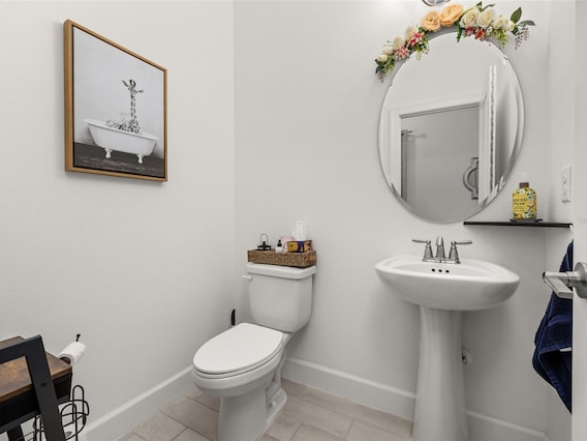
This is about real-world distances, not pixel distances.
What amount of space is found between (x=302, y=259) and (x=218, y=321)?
28.9 inches

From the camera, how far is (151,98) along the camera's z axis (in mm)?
1529

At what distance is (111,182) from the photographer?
54.7 inches

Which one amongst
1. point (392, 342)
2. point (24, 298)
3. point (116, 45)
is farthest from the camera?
point (392, 342)

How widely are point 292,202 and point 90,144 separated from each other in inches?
42.2

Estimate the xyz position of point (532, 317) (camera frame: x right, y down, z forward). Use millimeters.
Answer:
(1022, 414, 1364)

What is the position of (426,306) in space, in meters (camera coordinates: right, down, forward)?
(0.53, 0.34, 1.26)

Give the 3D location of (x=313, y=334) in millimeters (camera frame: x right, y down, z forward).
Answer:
(119, 687, 1876)

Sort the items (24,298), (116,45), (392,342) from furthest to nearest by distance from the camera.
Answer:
(392,342) > (116,45) > (24,298)

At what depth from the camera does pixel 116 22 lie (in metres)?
1.39

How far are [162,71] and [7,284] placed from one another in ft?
3.82

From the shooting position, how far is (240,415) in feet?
4.58

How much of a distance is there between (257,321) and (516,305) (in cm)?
127

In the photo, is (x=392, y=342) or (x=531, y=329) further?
(x=392, y=342)

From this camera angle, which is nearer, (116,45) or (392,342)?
(116,45)

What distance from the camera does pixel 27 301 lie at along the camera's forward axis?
3.69 feet

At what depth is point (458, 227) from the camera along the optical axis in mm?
1484

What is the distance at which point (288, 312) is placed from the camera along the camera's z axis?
1.71 m

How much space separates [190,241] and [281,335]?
0.75 meters

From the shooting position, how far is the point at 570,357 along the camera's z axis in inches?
28.0

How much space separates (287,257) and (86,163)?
3.43ft

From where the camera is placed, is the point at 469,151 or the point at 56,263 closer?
the point at 56,263

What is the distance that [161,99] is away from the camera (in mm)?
1577
